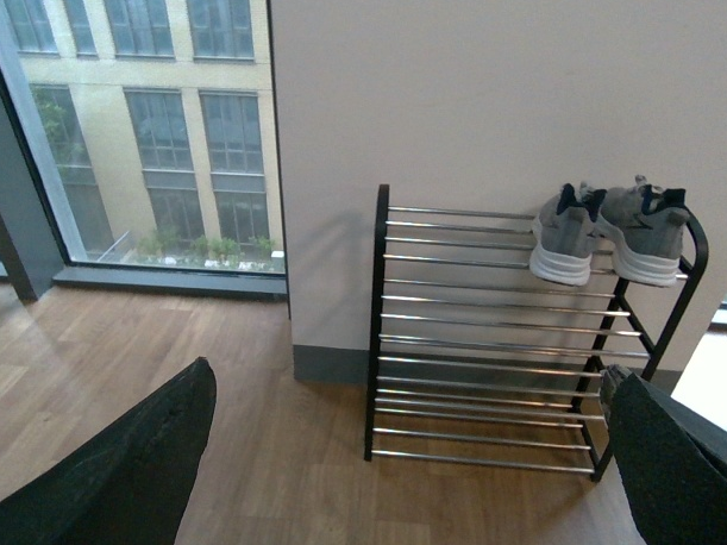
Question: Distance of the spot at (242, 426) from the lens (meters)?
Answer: Estimated at 1.035 meters.

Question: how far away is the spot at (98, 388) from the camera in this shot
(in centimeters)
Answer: Roughly 116.8 centimeters.

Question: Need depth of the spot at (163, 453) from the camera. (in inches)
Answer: Roughly 3.1 inches from the viewpoint.

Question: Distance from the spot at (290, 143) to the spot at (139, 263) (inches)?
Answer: About 38.2 inches, straight-line.

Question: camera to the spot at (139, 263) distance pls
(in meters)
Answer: I'd estimate 1.527 meters.

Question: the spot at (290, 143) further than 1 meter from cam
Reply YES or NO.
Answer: NO

